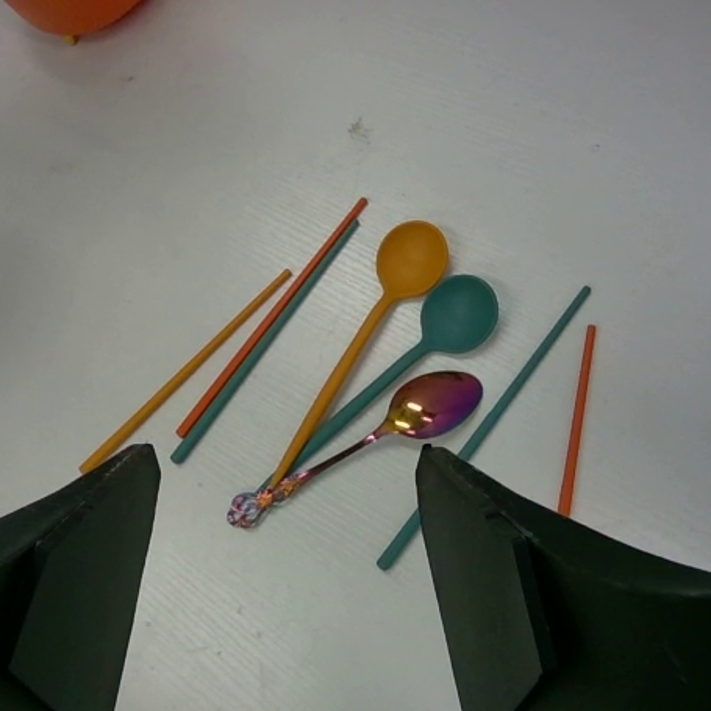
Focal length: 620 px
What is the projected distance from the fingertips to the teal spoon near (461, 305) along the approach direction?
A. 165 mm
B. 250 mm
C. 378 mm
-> A. 165 mm
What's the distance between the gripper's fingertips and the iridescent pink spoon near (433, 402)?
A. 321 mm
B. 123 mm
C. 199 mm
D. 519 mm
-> C. 199 mm
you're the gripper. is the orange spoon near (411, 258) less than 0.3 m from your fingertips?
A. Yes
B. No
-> A. Yes
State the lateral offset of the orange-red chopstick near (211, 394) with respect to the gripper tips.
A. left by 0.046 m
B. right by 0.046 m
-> A. left by 0.046 m
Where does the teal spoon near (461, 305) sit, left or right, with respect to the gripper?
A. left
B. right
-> B. right
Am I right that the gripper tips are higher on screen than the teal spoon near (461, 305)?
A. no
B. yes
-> A. no
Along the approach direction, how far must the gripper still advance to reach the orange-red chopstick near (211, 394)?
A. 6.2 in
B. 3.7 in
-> A. 6.2 in
